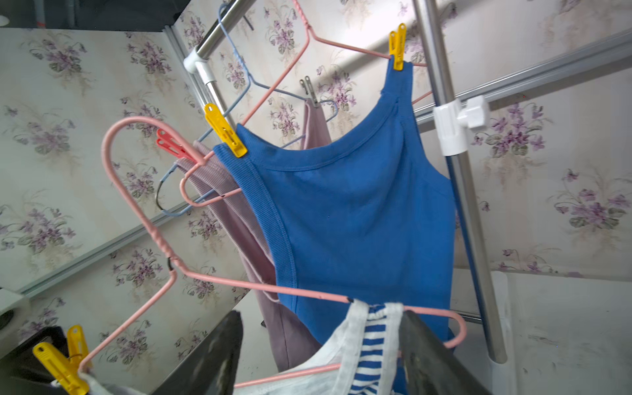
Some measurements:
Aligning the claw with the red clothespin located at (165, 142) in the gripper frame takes 18.2 centimetres left and 2.5 centimetres up.
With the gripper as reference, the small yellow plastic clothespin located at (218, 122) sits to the left.
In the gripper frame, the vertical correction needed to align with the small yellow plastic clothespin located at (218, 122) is 4.9 centimetres up.
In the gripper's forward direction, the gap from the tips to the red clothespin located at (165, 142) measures 19.6 centimetres.
